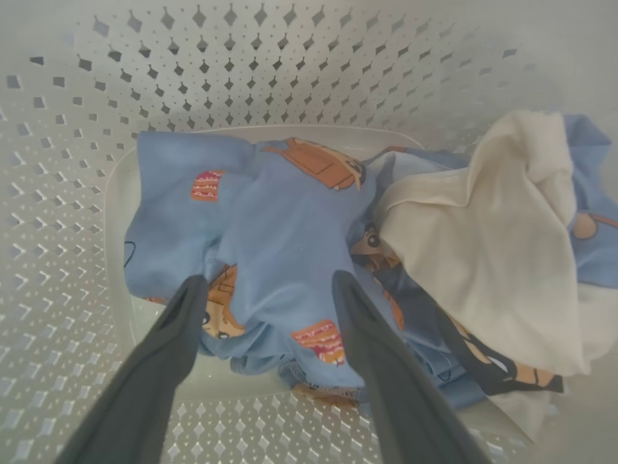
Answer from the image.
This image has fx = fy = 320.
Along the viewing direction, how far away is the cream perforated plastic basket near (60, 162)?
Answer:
about 13.3 cm
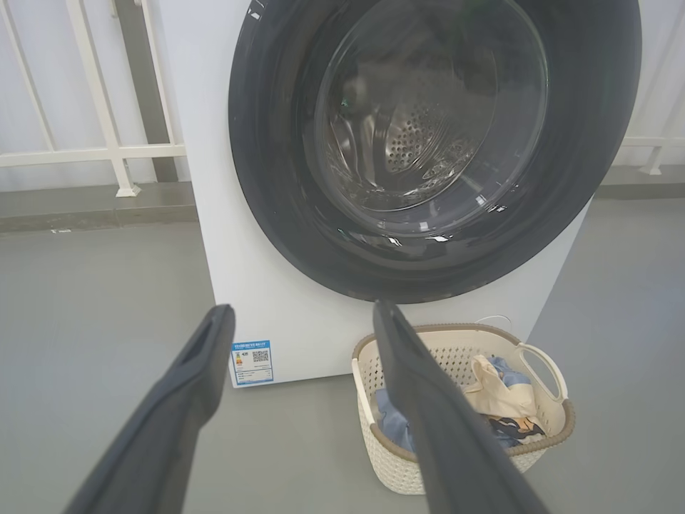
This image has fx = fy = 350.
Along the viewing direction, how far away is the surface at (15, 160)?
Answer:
about 100.5 cm
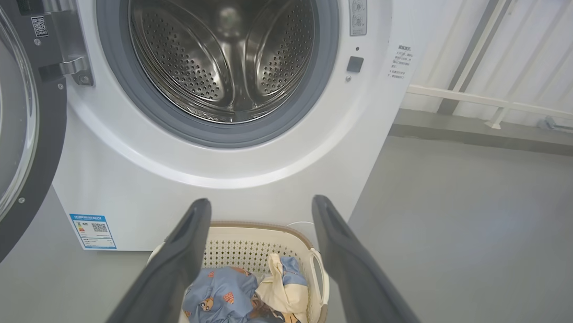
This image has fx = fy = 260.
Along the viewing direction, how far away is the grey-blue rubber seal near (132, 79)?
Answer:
about 35.2 cm
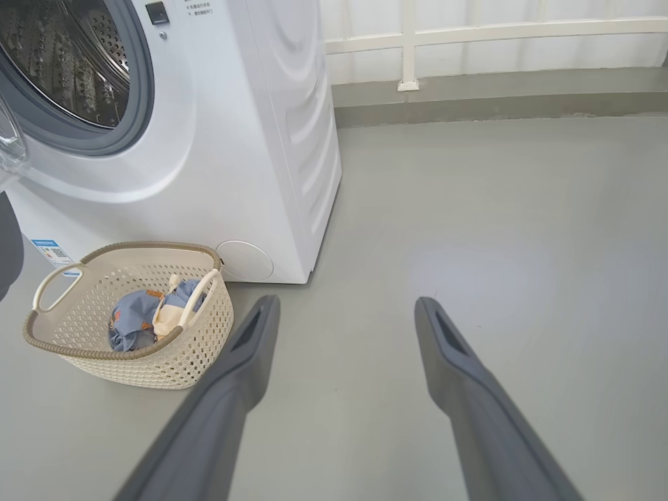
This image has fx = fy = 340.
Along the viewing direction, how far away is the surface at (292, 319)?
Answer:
about 60.4 cm
